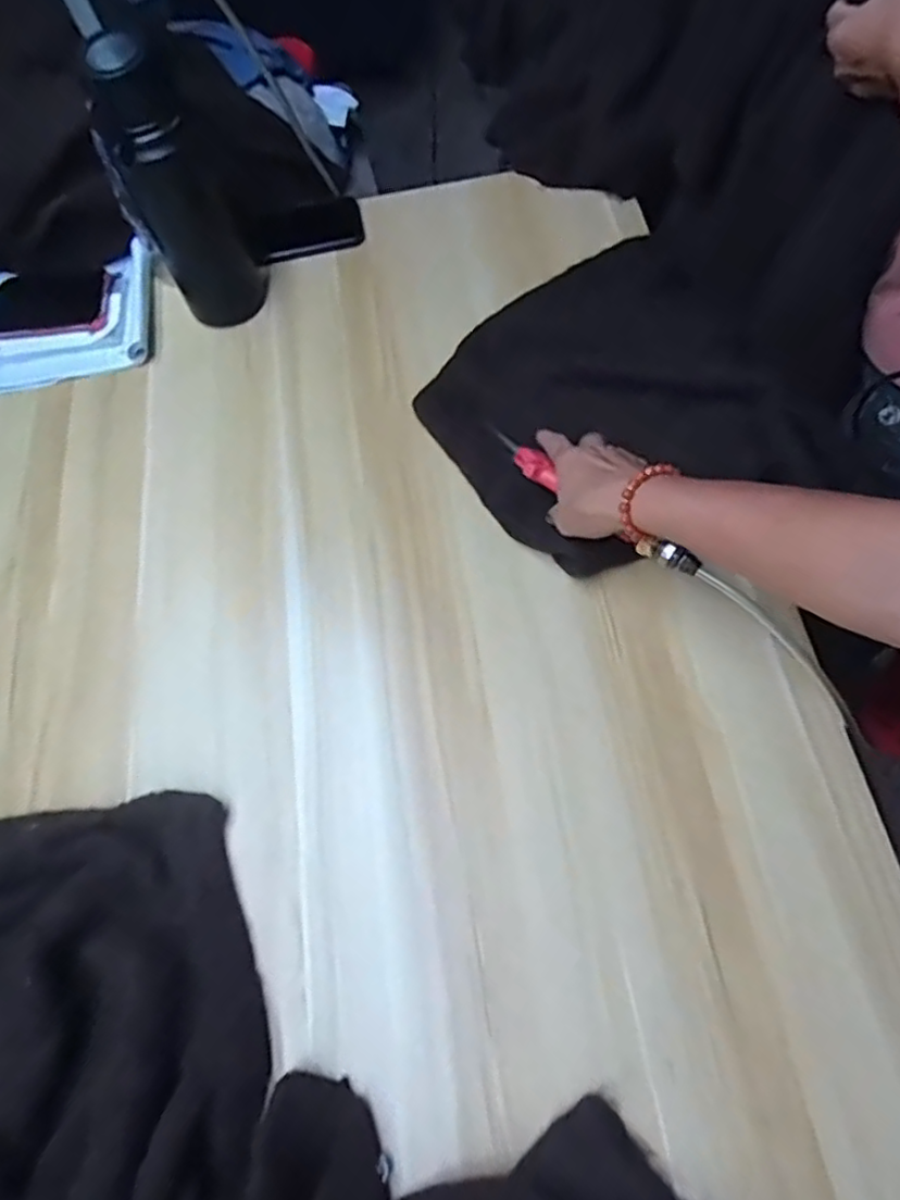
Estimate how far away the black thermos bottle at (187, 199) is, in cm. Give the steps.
Edges: (90, 40), (241, 324)
Real size: about 30.3 cm
Size in the image = sqrt((241 - 90)^2 + (324 - 40)^2) = 322 px
Focal length: about 700 px
Depth = focal length * real size / size in the image = 700 * 30.3 / 322 = 65.9 cm
